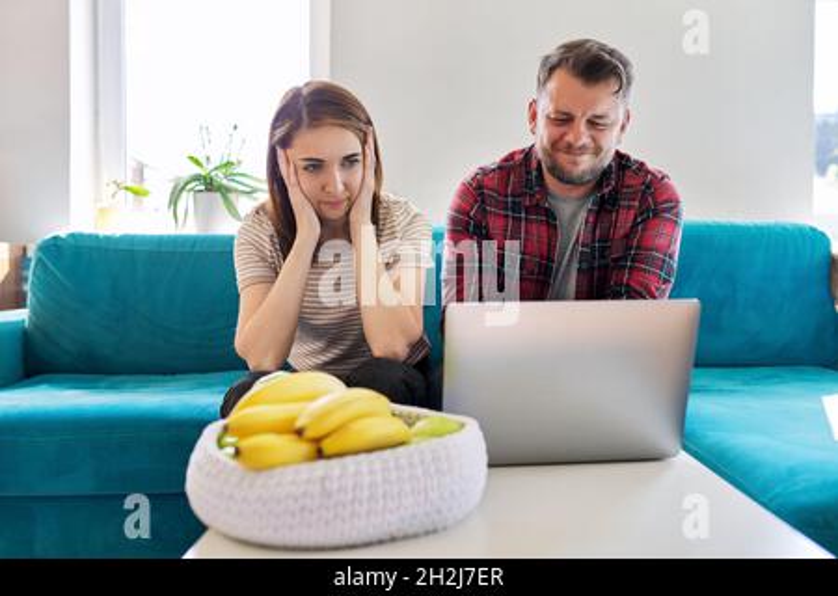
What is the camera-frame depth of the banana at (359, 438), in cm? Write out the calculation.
Edges: (318, 445), (410, 428)
Physical size across the line of sight: about 7.8 cm
Size in the image = sqrt((410 - 318)^2 + (445 - 428)^2) = 94 px
Focal length: about 790 px
Depth = focal length * physical size / size in the image = 790 * 7.8 / 94 = 65.6 cm
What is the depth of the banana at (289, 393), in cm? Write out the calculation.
Edges: (237, 401), (346, 387)
Physical size across the line of sight: about 10.2 cm
Size in the image = sqrt((346 - 237)^2 + (401 - 387)^2) = 110 px
Depth = focal length * physical size / size in the image = 790 * 10.2 / 110 = 73.3 cm
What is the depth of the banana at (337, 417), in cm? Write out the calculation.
Edges: (295, 430), (386, 397)
Physical size across the line of sight: about 8.1 cm
Size in the image = sqrt((386 - 295)^2 + (430 - 397)^2) = 97 px
Depth = focal length * physical size / size in the image = 790 * 8.1 / 97 = 66.0 cm
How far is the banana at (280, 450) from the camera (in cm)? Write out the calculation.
Edges: (235, 457), (314, 443)
Physical size across the line of sight: about 6.6 cm
Size in the image = sqrt((314 - 235)^2 + (457 - 443)^2) = 80 px
Depth = focal length * physical size / size in the image = 790 * 6.6 / 80 = 65.2 cm
